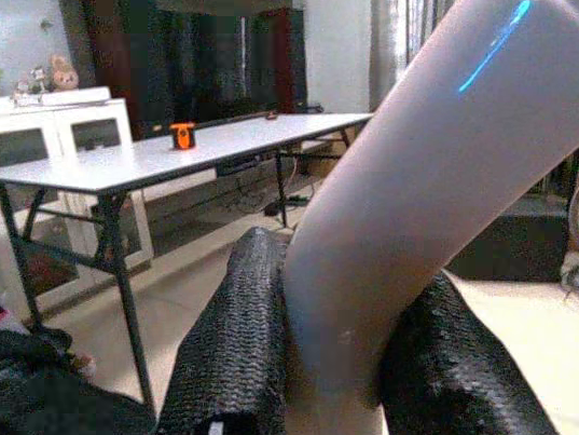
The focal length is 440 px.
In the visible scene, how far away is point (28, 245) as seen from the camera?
1265mm

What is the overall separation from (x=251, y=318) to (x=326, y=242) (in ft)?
0.053

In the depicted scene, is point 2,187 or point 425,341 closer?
point 425,341

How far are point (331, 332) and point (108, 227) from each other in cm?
98.7

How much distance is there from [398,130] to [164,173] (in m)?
1.037

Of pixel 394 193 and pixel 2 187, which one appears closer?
pixel 394 193

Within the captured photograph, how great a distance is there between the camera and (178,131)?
54.24 inches

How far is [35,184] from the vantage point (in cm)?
99.8

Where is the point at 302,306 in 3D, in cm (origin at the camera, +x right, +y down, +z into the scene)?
(0.2, 1.4, 7.1)

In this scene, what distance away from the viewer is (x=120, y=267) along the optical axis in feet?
3.275

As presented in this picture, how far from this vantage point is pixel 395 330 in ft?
0.229

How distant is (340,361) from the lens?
0.233ft

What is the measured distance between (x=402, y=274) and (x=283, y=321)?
0.067ft

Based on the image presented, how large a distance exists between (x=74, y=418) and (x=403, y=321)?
0.985 metres

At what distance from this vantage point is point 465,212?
0.060m

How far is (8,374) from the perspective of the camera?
1.002 metres

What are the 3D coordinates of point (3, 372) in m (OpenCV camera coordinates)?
(-0.661, 0.360, 1.003)

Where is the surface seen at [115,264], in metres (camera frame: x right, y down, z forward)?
(-0.396, 0.109, 0.993)

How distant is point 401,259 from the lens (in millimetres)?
63

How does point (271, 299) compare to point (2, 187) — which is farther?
point (2, 187)
